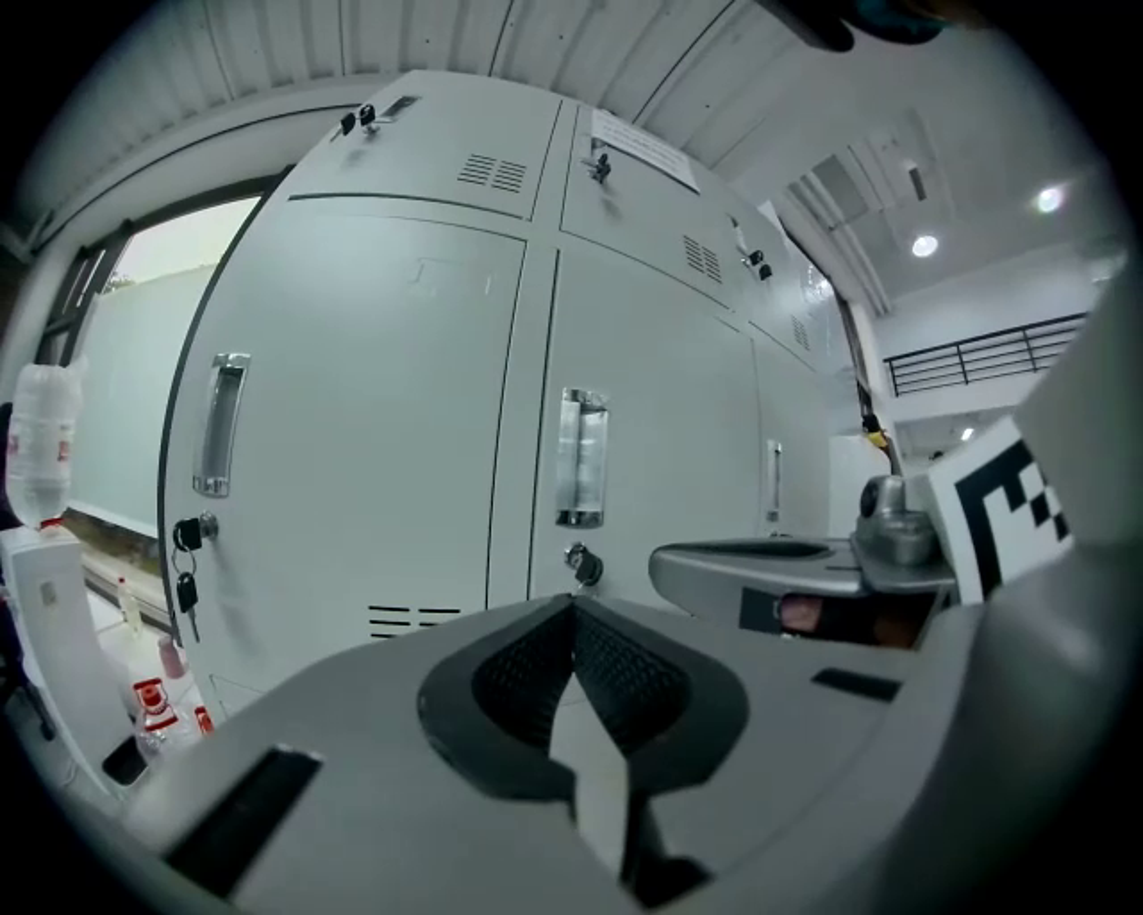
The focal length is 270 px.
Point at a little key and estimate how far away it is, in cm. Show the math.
Location: (581, 565)
Opposite edges: (568, 549), (599, 581)
Size in the image = √((599 − 568)² + (581 − 549)²) = 45 px
True size ≈ 3.5 cm
Depth = focal length × true size ÷ size in the image = 270 × 3.5 ÷ 45 = 21.0 cm
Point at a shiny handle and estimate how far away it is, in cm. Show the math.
Location: (581, 454)
Opposite edges: (578, 528), (584, 392)
Size in the image = √((584 − 578)² + (528 − 392)²) = 136 px
True size ≈ 11.2 cm
Depth = focal length × true size ÷ size in the image = 270 × 11.2 ÷ 136 = 22.2 cm
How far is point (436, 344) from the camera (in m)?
0.18
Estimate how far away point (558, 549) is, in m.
0.21
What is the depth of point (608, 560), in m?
0.22
